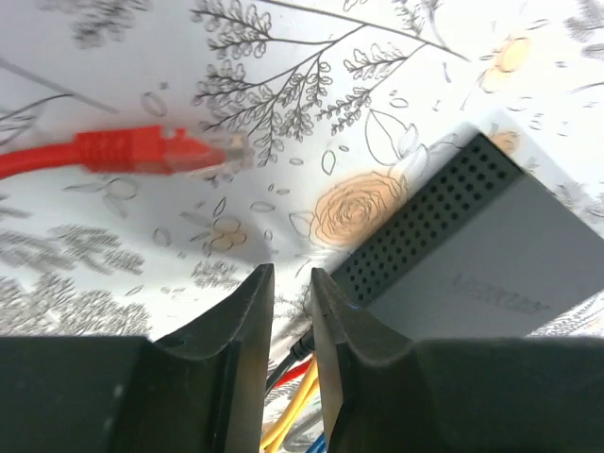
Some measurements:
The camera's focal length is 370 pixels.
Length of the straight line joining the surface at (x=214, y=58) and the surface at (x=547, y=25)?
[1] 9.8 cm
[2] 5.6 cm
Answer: 1
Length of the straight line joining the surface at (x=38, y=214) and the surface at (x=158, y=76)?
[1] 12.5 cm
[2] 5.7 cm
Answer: 2
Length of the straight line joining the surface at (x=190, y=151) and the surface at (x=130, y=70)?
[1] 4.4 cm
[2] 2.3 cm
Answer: 2
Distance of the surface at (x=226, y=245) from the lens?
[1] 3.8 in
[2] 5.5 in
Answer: 2
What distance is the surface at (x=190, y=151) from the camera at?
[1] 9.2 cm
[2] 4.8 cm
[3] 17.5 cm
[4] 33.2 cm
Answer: 1
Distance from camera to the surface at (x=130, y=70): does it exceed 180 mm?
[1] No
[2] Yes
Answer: 1
